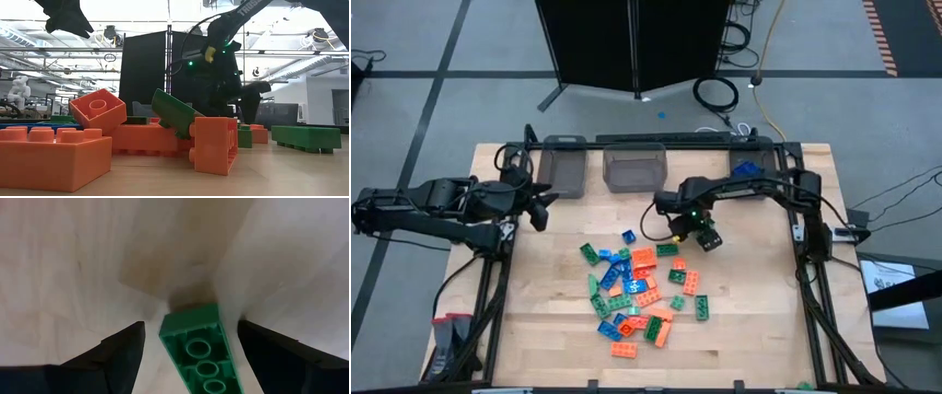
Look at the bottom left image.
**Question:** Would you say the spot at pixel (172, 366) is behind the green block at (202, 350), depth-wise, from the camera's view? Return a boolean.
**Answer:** True

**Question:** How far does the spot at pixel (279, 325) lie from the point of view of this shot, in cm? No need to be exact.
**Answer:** Around 10 centimeters.

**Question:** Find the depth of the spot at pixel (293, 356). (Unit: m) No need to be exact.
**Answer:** The camera is 0.06 meters from the spot at pixel (293, 356).

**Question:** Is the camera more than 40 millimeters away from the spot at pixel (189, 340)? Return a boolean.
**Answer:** True

